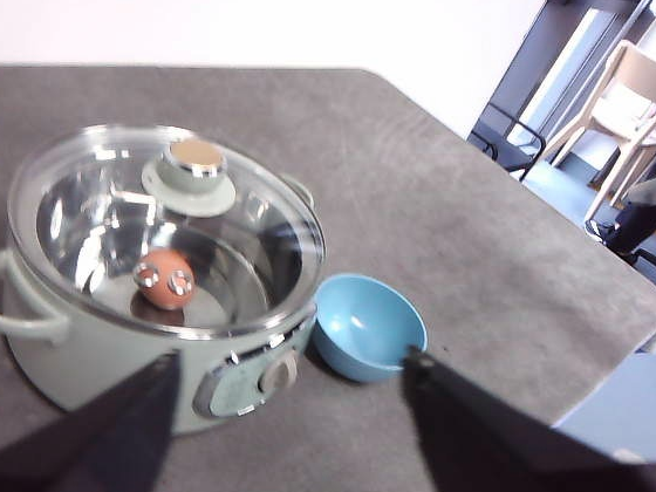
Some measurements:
The approach depth from the fingertips to the egg at (164, 279) is about 29.5 cm.
The lateral correction needed for the egg at (164, 279) is to the left.
